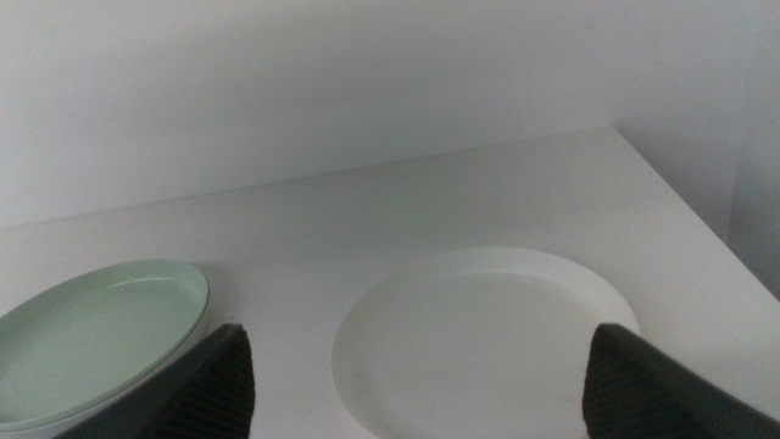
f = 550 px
Query: How far left or right of the fingertips is the pale mint green bowl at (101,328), in inches?
Result: 9.4 inches left.
Query: How far does the arm still need to advance before the fingertips are even with the pale mint green bowl, in inches?
Result: 11.3 inches.
